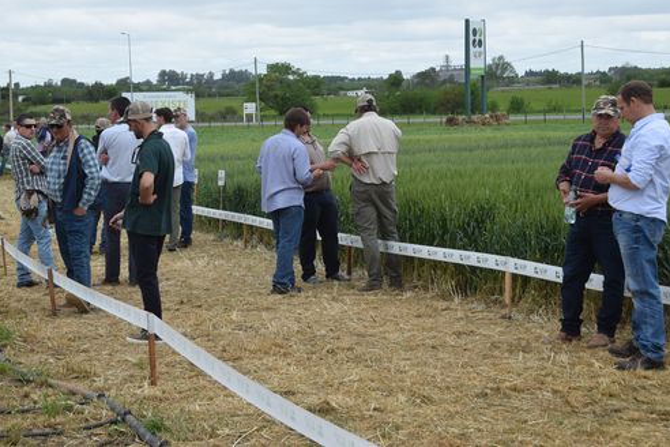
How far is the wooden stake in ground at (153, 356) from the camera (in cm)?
671.5
